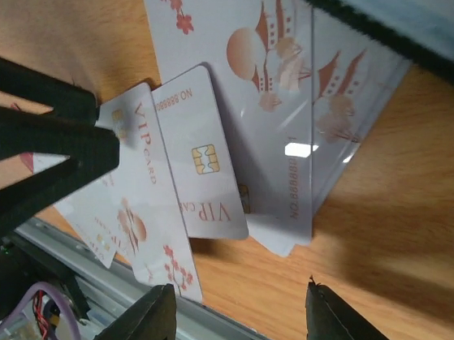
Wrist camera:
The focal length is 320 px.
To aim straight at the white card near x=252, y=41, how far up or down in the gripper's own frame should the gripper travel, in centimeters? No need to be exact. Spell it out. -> Up by seven centimetres.
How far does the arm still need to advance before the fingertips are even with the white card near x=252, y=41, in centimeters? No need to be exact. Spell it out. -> Two centimetres.
